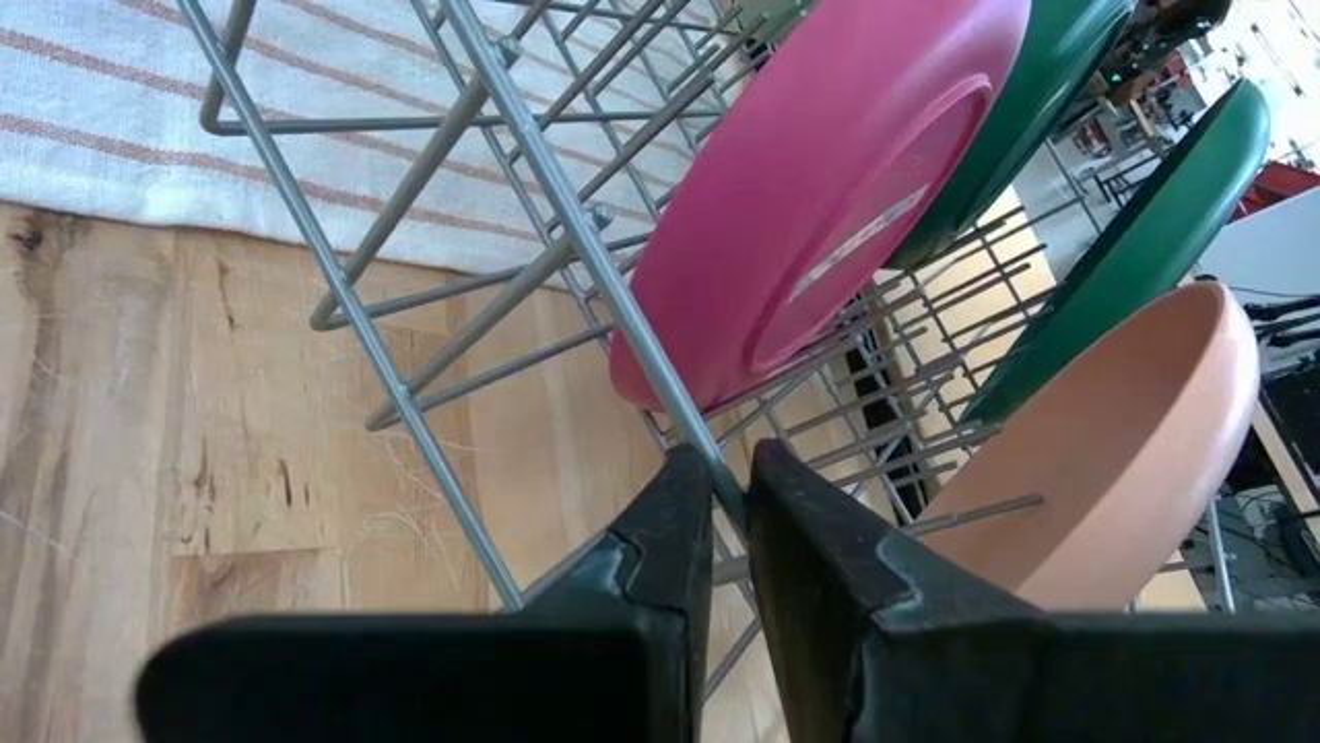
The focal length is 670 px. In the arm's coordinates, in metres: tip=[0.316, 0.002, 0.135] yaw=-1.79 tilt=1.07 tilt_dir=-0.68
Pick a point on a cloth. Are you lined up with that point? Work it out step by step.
Cloth: pixel (112, 155)
Spot straight below the gripper: (387, 621)
Offset right in the image ≈ -0.118 m
Offset up in the image ≈ 0.125 m
Image right, in the arm's axes = (cos(yaw), sin(yaw)) = (cos(-1.79), sin(-1.79)) = (-0.217, -0.976)
Image up, in the arm's axes = (-sin(yaw), cos(yaw)) = (0.976, -0.217)
Move = offset right × image right + offset up × image up = -0.118 × (-0.217, -0.976) + 0.125 × (0.976, -0.217) = (0.148, 0.088) m
Goal = tip + move = (0.316, 0.002) + (0.148, 0.088) = (0.464, 0.090) m
Length of the move = √(0.148² + 0.088²) = 0.172 m
Lined up (within 0.02 m)? 0.172 ≥ 0.02, so no
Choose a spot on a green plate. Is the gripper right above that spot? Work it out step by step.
Green plate: pixel (1143, 254)
Spot straight below the gripper: (387, 621)
Offset right in the image ≈ 0.275 m
Offset up in the image ≈ 0.178 m
Image right, in the arm's axes = (cos(yaw), sin(yaw)) = (cos(-1.79), sin(-1.79)) = (-0.217, -0.976)
Image up, in the arm's axes = (-sin(yaw), cos(yaw)) = (0.976, -0.217)
Move = offset right × image right + offset up × image up = 0.275 × (-0.217, -0.976) + 0.178 × (0.976, -0.217) = (0.114, -0.307) m
Goal = tip + move = (0.316, 0.002) + (0.114, -0.307) = (0.430, -0.305) m
Length of the move = √(0.114² + (-0.307)²) = 0.327 m
Lined up (within 0.02 m)? 0.327 ≥ 0.02, so no
